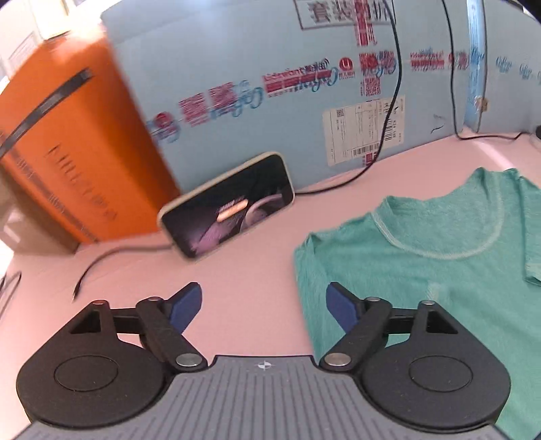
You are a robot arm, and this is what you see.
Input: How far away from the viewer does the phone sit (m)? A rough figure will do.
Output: 0.26
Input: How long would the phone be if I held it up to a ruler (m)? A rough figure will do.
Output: 0.15
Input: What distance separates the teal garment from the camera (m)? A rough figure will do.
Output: 0.20
